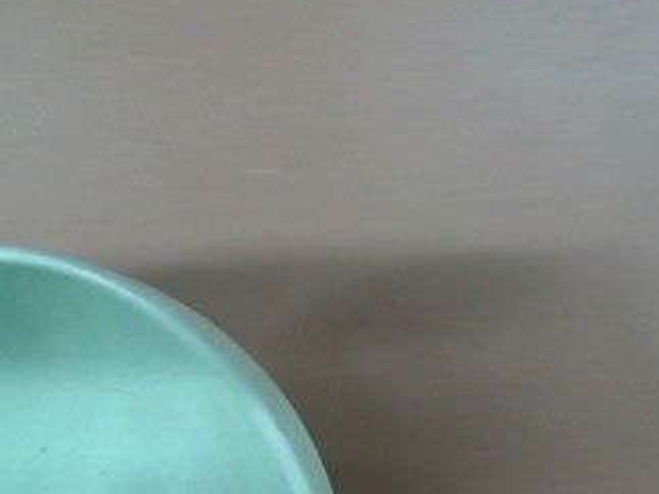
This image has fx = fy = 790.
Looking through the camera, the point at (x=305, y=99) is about 0.253 meters away.
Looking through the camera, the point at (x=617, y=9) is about 0.232 meters away.
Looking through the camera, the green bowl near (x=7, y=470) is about 0.187 meters away.
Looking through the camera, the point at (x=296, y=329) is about 0.262 meters away.
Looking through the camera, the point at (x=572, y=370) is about 0.245 meters away.
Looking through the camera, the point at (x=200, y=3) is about 0.257 meters away.
